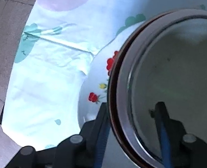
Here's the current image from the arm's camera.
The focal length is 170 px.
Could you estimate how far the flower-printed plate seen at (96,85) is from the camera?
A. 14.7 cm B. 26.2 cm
A.
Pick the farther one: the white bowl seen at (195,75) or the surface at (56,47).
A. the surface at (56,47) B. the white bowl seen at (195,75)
A.
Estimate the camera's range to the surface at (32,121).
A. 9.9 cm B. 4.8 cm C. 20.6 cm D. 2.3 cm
C.
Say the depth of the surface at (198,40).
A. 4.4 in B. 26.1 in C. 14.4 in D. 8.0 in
A.
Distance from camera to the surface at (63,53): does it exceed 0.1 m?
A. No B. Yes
B.
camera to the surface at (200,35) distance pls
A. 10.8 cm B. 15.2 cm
A.
